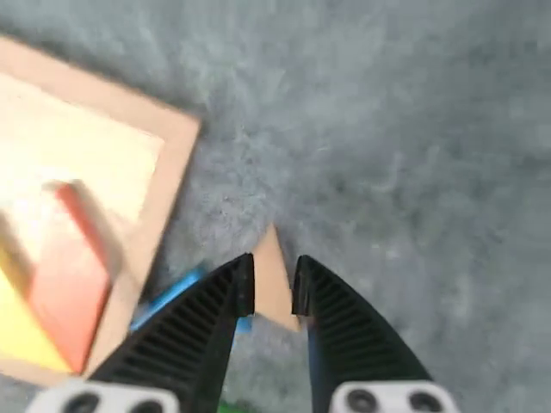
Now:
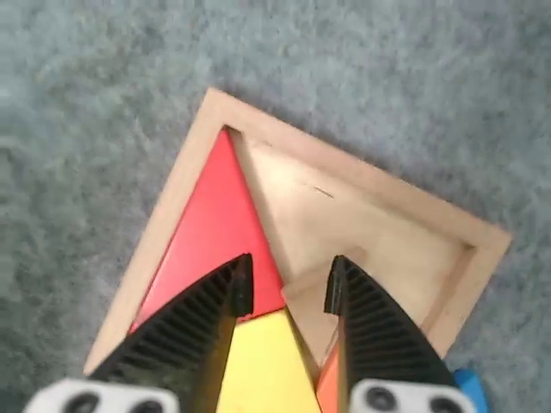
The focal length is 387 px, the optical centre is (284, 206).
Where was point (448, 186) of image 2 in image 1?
[141, 73]
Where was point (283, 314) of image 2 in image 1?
out of view
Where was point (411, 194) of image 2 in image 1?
[86, 80]
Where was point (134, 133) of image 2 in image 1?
out of view
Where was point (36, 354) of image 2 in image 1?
out of view
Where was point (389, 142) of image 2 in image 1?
[66, 23]
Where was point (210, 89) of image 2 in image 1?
out of view
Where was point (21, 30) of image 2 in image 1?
out of view
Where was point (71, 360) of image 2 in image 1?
out of view
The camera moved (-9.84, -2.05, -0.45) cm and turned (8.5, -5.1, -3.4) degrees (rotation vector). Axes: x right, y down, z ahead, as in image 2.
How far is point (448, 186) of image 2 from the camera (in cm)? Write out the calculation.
Same point in image 1: (141, 73)
Lens distortion: small
Corrected for the turn = (141, 73) rotated by (-8.5, 5.1, 3.4) degrees = (190, 131)
Shift in x = 190 − 448 = -258 px
Pixels from centre = 190 − 284 = -94 px
Depth = (focal length × move right − pixels from centre × move ahead) / shift = (387 × (-9.84) − (-94) × (-0.45)) / (-258) = (-3808.08 − 42.3) / (-258) = -3850.38 / (-258) = 14.9 cm
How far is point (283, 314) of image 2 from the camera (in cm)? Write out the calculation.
Same point in image 1: out of view, so can't triangulate
Depth ≈ 14.8 cm
